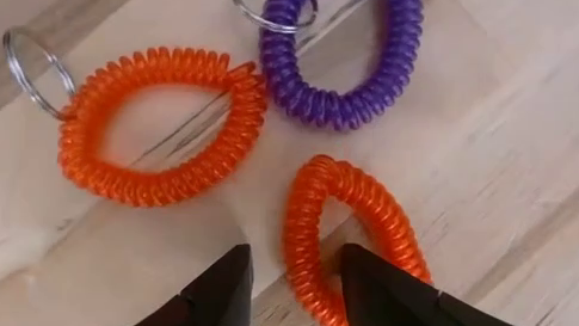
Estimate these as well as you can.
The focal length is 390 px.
Fingertips to the orange spring keychain at 188,66, what's the distance (centimeters)? Round it. Just the number.
6
fingers -> the purple spring keychain at 322,108: lateral, vertical, depth (centimeters)? Round it. Just the number. Count left and down and forward as positive.
[0, -4, 0]
Distance, please: fingertips to the orange coiled plastic keychain at 327,178. Give it in centimeters. Round it. Just the number.
3
